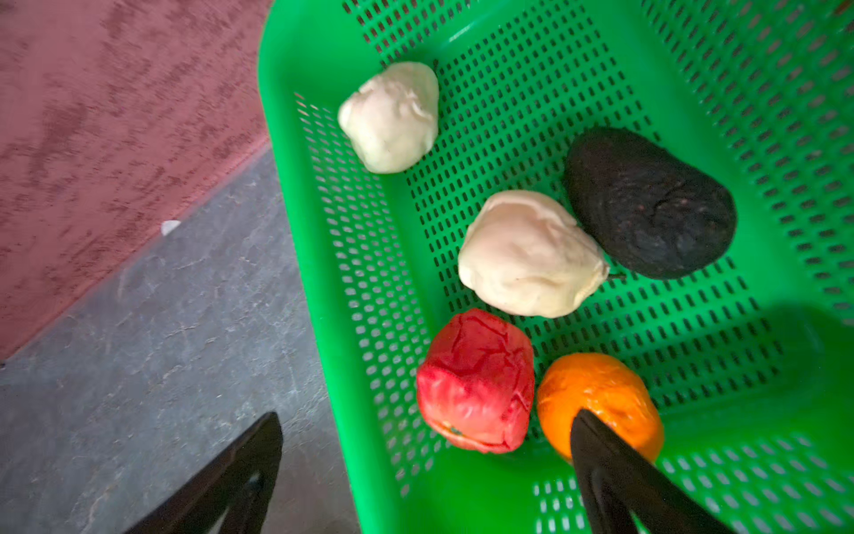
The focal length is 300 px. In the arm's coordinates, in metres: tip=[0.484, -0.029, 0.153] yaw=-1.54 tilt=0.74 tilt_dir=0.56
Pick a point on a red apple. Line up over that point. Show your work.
Red apple: pixel (476, 384)
Going straight down, the gripper lands at: (472, 383)
Error right in the image ≈ 0.002 m
Error up in the image ≈ 0.000 m
Image right, in the arm's axes = (cos(yaw), sin(yaw)) = (cos(-1.54), sin(-1.54)) = (0.031, -1.000)
Image up, in the arm's axes = (-sin(yaw), cos(yaw)) = (1.000, 0.031)
Move = error right × image right + error up × image up = 0.002 × (0.031, -1.000) + 0.000 × (1.000, 0.031) = (0.000, -0.002) m
New position = tip + move = (0.484, -0.029) + (0.000, -0.002) = (0.484, -0.031) m
Distance to move = √(0.000² + (-0.002)²) = 0.002 m
Lined up before the move (within 0.02 m)? 0.002 < 0.02, so yes
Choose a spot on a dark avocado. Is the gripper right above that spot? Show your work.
Dark avocado: pixel (647, 204)
Going straight down, the gripper lands at: (472, 383)
Error right in the image ≈ 0.086 m
Error up in the image ≈ 0.082 m
Image right, in the arm's axes = (cos(yaw), sin(yaw)) = (cos(-1.54), sin(-1.54)) = (0.031, -1.000)
Image up, in the arm's axes = (-sin(yaw), cos(yaw)) = (1.000, 0.031)
Move = error right × image right + error up × image up = 0.086 × (0.031, -1.000) + 0.082 × (1.000, 0.031) = (0.085, -0.083) m
New position = tip + move = (0.484, -0.029) + (0.085, -0.083) = (0.569, -0.112) m
Distance to move = √(0.085² + (-0.083)²) = 0.119 m
Lined up (within 0.02 m)? 0.119 ≥ 0.02, so no
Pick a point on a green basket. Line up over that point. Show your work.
Green basket: pixel (286, 138)
Going straight down, the gripper lands at: (472, 383)
Error right in the image ≈ -0.110 m
Error up in the image ≈ 0.136 m
Image right, in the arm's axes = (cos(yaw), sin(yaw)) = (cos(-1.54), sin(-1.54)) = (0.031, -1.000)
Image up, in the arm's axes = (-sin(yaw), cos(yaw)) = (1.000, 0.031)
Move = error right × image right + error up × image up = -0.110 × (0.031, -1.000) + 0.136 × (1.000, 0.031) = (0.133, 0.114) m
New position = tip + move = (0.484, -0.029) + (0.133, 0.114) = (0.617, 0.085) m
Distance to move = √(0.133² + 0.114²) = 0.175 m
Lined up before the move (within 0.02 m)? 0.175 ≥ 0.02, so no
